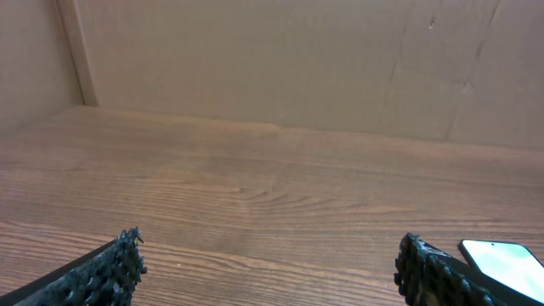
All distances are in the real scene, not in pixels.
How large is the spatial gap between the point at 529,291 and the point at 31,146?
0.744m

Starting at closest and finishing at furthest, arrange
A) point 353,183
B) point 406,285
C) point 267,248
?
point 406,285 < point 267,248 < point 353,183

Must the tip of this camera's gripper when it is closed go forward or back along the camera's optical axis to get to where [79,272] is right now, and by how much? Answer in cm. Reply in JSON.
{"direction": "back", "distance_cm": 2.9}

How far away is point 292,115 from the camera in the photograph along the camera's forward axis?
0.621 metres

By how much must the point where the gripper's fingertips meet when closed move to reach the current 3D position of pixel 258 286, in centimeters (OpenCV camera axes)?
(-1.3, 9.8, 17.6)

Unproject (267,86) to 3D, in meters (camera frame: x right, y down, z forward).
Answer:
(-0.012, -0.146, 0.598)

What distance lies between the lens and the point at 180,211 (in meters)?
0.363

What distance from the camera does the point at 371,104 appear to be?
586 mm

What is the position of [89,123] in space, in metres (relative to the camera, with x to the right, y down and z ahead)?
(-0.396, -0.065, 0.592)

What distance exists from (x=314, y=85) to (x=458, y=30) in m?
0.279

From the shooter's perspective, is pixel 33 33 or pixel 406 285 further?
pixel 33 33

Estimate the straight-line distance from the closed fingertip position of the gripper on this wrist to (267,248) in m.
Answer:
0.231

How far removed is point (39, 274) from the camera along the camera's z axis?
272 millimetres

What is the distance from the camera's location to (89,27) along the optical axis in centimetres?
59.1

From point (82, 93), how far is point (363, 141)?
679mm

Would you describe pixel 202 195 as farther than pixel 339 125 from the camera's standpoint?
No

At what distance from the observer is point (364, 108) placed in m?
0.592

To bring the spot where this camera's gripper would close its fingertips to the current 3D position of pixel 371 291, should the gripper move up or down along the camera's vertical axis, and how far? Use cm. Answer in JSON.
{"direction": "down", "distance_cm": 10.3}

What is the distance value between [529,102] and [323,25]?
1.434ft

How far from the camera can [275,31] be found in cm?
54.5

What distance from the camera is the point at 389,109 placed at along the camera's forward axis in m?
0.585

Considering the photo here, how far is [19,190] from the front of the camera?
0.384 metres

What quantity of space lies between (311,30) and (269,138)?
0.225 metres

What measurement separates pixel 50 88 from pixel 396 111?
768mm

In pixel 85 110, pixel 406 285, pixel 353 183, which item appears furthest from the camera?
pixel 85 110

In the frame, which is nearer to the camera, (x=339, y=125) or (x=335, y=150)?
(x=335, y=150)

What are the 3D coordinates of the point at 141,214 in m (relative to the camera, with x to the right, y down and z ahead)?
(-0.168, 0.078, 0.353)
